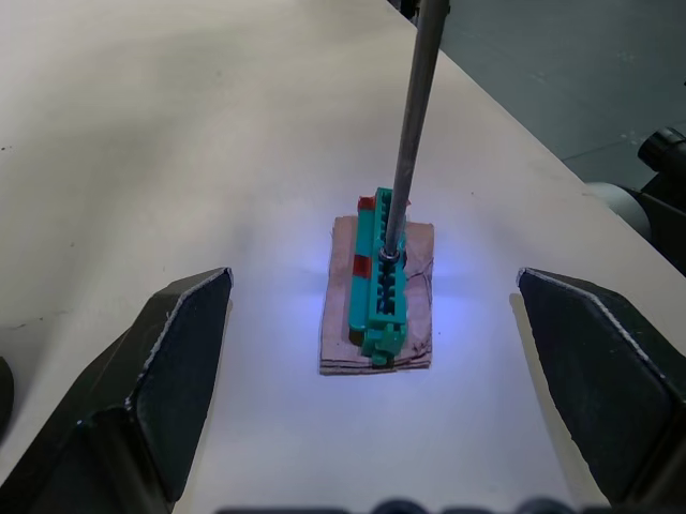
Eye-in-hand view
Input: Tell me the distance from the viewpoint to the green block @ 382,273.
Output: approximately 10.2 cm
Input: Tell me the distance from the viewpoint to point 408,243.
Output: approximately 12.0 cm
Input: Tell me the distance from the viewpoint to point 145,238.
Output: approximately 12.8 cm
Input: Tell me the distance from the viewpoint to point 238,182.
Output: approximately 14.4 cm
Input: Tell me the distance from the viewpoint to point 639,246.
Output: approximately 12.1 cm
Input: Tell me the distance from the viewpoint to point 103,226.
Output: approximately 13.2 cm
